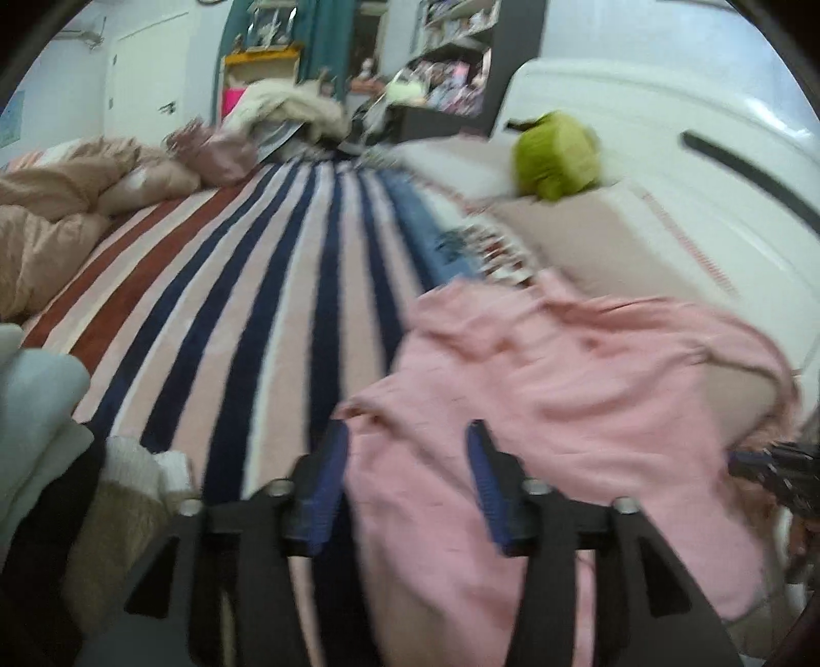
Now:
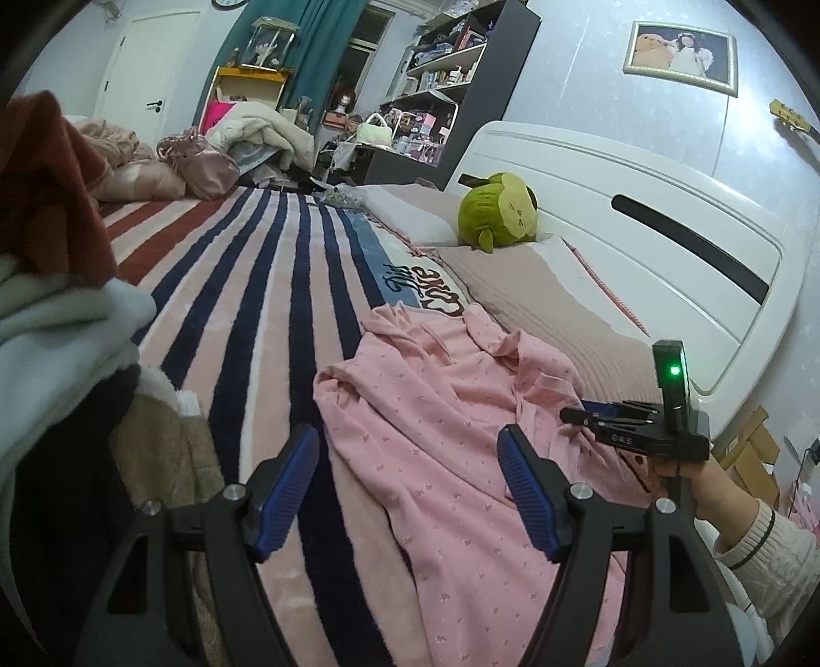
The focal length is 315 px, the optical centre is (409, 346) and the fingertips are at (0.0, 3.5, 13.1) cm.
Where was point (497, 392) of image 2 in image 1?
[592, 400]
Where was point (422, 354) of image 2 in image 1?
[485, 358]
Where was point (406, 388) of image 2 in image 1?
[464, 418]
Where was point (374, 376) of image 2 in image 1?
[419, 405]
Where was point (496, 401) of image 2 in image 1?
[591, 414]
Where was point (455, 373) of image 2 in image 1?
[531, 378]
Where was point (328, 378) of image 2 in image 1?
[355, 415]
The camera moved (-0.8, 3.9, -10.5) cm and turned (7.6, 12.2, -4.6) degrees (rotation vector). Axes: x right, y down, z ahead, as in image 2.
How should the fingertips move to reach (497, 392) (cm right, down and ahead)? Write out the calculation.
In image 1: (592, 400)
Lens distortion: too large to triangulate
Depth by eye: about 37.4 cm
Right of the camera: about 10.9 cm
Down from the camera: about 5.7 cm
From the fingertips = (right, down, depth) - fingertips = (10.9, 5.7, 37.4) - (0.0, 3.5, 13.1) = (10.9, 2.2, 24.3) cm
Between the fingers? no
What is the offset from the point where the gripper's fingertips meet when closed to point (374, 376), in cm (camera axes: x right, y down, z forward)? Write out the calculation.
In image 1: (419, 405)
Lens distortion: small
Corrected for the turn = (419, 405) rotated by (-7.6, -12.2, 4.6) degrees = (344, 449)
Disparity in y = 449 - 376 = 73 px
Pixels from centre = 449 - 346 = 103 px
Depth = (focal length * move down - pixels from centre * move ahead) / disparity = (315 * 3.9 - 103 * (-10.5)) / 73 = (1228.5 - (-1081.5)) / 73 = 2310 / 73 = 31.6 cm
Right of the camera = (x - centre x) * depth / focal length = (374 - 409) * 31.6 / 315 = -3.5 cm
Down from the camera = (y - centre y) * depth / focal length = (376 - 346) * 31.6 / 315 = 3.0 cm
From the fingertips = (right, down, depth) - fingertips = (-3.5, 3.0, 31.6) - (0.0, 3.5, 13.1) = (-3.5, -0.5, 18.5) cm
Between the fingers? no
